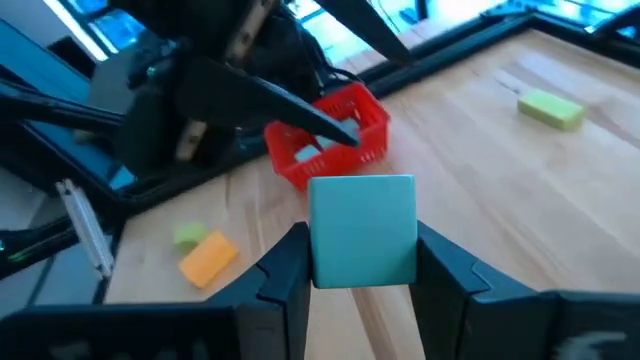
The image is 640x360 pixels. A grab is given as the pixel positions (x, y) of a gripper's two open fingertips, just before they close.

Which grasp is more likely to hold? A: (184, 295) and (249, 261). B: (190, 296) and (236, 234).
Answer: B

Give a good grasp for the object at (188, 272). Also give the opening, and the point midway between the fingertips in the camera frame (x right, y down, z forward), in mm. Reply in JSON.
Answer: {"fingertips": [[185, 286], [238, 237]], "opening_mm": 83, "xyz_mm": [-141, 99, 403]}

